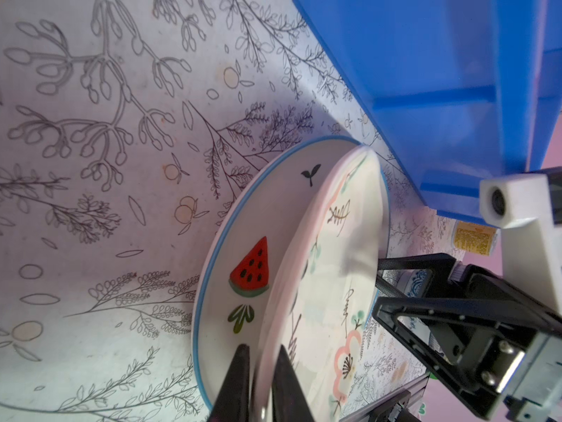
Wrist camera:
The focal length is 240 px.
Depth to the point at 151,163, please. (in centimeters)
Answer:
10.3 centimeters
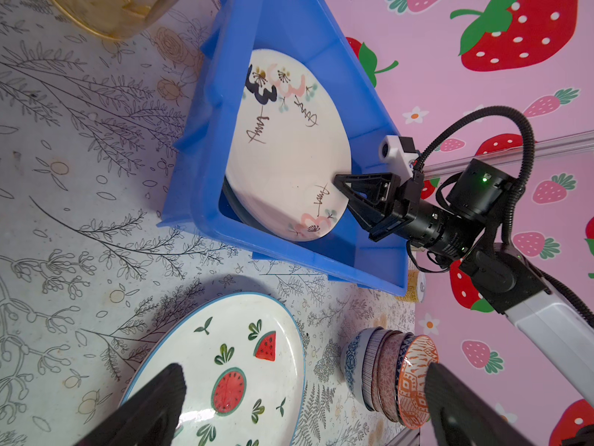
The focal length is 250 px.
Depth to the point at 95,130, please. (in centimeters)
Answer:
19.3 centimeters
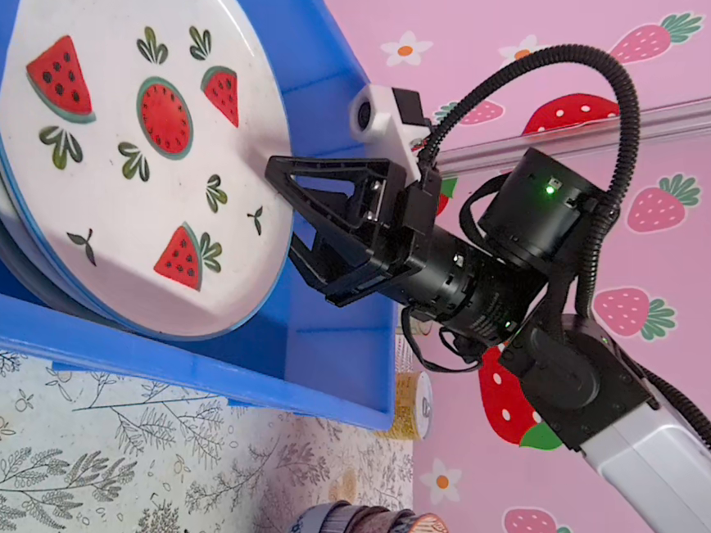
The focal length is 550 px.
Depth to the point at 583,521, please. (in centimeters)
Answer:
78.6 centimeters
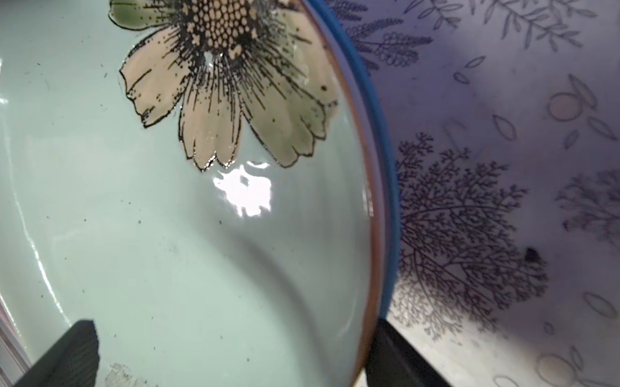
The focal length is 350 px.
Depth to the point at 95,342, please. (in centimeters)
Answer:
9.0 centimeters
